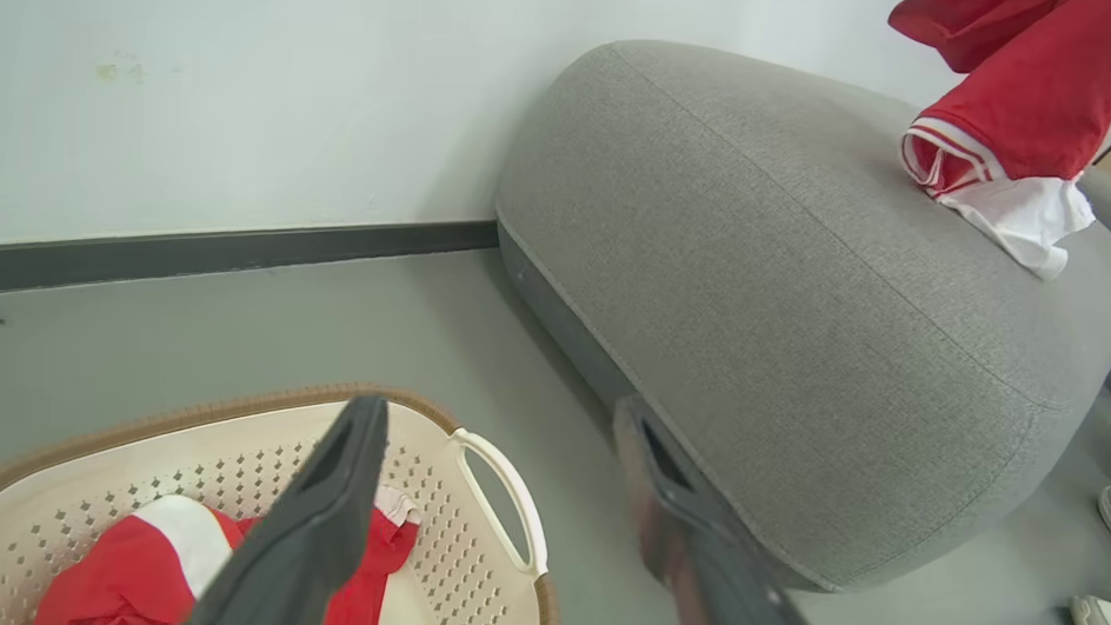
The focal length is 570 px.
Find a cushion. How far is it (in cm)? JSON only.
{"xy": [800, 276], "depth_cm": 42.9}
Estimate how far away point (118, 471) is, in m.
0.314
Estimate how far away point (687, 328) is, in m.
0.495
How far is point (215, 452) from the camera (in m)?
0.352
